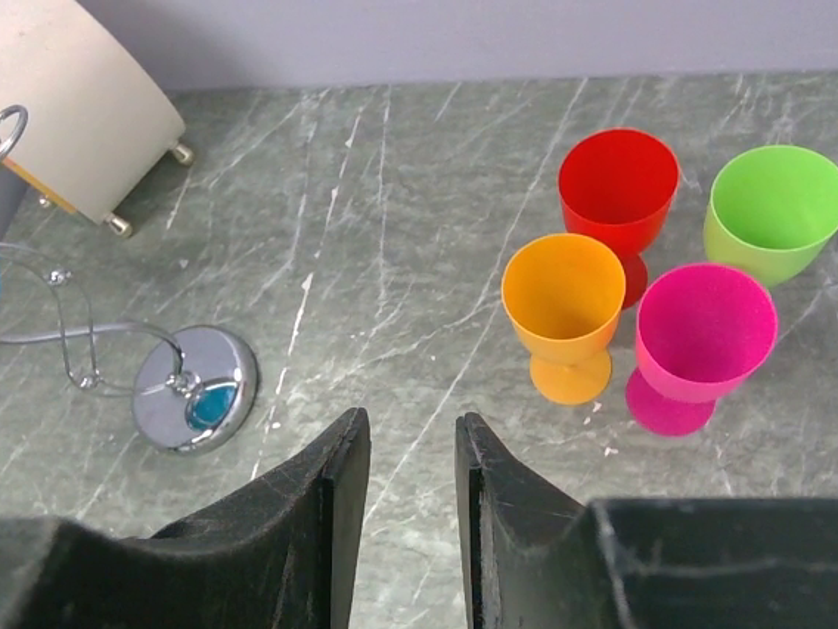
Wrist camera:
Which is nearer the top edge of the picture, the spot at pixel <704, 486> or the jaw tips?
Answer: the jaw tips
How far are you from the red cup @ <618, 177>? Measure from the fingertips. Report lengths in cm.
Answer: 37.8 cm
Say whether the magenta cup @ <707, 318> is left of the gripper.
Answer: no
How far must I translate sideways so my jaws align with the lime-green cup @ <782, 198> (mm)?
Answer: 259 mm to the right
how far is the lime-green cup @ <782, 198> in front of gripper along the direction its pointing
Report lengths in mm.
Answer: 274 mm
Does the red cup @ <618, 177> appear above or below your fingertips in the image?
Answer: above
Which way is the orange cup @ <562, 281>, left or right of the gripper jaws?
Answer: right
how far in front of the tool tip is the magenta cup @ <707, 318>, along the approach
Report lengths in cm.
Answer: 20.0 cm
